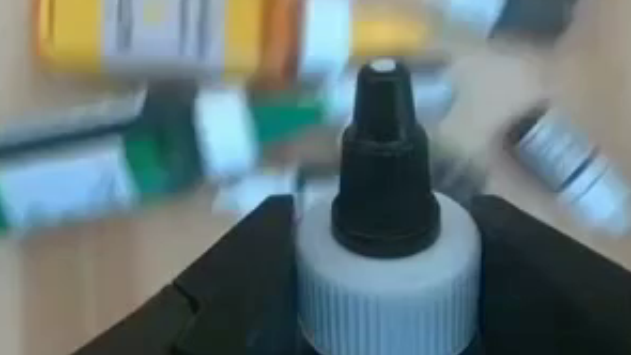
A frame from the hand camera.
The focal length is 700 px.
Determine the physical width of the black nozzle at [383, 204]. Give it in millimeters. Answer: 11 millimeters
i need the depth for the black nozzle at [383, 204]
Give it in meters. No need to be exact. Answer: 0.09 meters
